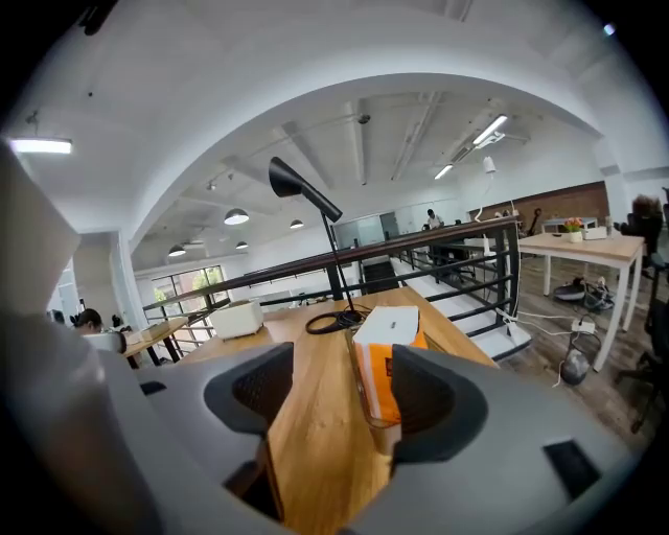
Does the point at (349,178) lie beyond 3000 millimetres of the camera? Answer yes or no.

yes

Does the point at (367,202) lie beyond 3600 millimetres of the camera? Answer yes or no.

yes

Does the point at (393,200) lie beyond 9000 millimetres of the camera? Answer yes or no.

no

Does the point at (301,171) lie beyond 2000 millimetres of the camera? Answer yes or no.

yes

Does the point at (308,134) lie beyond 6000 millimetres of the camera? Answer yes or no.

no

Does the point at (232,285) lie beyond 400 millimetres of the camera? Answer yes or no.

yes

